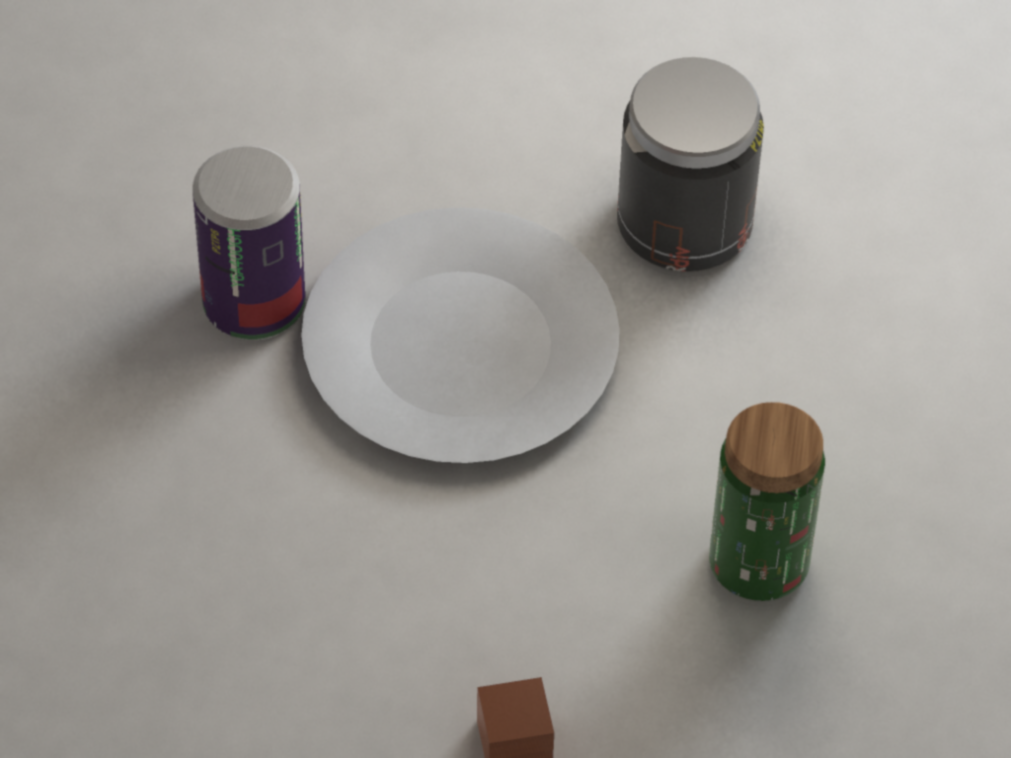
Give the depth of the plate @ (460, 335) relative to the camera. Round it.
8 feet
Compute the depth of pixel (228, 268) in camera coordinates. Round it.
7 feet
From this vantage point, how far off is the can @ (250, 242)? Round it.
7 feet
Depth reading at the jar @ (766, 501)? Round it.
7 feet
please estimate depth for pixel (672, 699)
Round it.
7 feet
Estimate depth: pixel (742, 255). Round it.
8 feet
